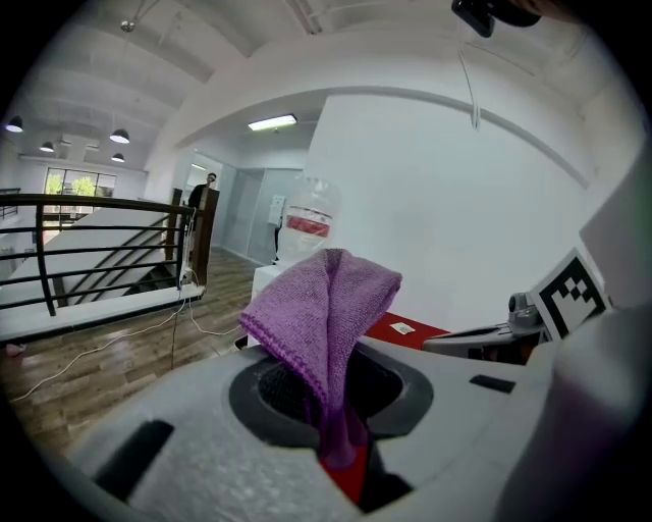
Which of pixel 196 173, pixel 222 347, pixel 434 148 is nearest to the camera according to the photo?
pixel 434 148

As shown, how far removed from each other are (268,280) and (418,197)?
87.8cm

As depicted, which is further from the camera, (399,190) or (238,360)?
(399,190)

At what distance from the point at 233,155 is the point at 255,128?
135.4cm

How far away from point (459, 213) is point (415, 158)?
39.5cm

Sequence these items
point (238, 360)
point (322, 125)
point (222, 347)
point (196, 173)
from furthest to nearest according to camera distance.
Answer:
point (196, 173)
point (222, 347)
point (322, 125)
point (238, 360)

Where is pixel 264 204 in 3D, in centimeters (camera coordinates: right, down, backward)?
(-155.6, -139.9, -361.5)

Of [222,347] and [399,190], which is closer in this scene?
[399,190]

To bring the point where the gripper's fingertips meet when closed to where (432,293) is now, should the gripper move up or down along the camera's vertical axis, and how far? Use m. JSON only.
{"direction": "down", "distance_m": 0.125}

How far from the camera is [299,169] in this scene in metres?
3.22

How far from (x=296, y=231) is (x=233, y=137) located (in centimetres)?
456.9

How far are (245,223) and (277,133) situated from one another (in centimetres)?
246.6

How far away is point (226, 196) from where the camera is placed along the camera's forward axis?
4.04 meters

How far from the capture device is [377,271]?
108mm

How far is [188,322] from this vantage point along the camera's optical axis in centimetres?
116.3

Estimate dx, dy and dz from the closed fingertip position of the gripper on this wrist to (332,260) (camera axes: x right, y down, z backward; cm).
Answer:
(-0.3, -5.3, -0.2)

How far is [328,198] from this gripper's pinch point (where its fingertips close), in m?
0.64

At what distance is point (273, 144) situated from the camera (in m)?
3.23

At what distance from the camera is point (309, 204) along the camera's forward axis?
0.63 metres

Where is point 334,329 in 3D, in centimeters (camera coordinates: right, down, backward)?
(0.5, 4.1, -8.4)

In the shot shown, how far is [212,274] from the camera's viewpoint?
2335 millimetres

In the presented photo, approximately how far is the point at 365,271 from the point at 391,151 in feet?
3.22

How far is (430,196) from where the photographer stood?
0.70 metres

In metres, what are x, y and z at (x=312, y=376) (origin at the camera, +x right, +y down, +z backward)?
(-0.006, 0.054, -0.061)

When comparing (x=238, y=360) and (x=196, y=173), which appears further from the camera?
(x=196, y=173)

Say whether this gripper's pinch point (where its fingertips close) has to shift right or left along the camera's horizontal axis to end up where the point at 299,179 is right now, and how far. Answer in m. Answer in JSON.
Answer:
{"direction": "left", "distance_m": 0.130}

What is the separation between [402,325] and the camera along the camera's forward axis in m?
0.67
